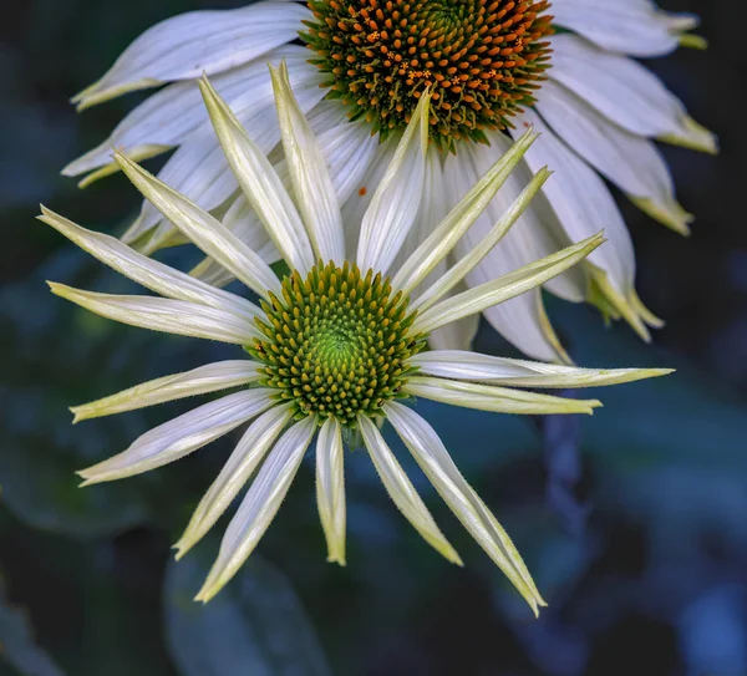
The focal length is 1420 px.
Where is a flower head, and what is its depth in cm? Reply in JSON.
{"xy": [329, 340], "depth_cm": 18.4}
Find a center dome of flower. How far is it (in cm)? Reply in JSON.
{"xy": [336, 342], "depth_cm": 18.4}
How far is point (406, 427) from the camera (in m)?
0.182
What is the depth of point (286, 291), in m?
0.186
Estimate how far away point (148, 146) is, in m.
0.192
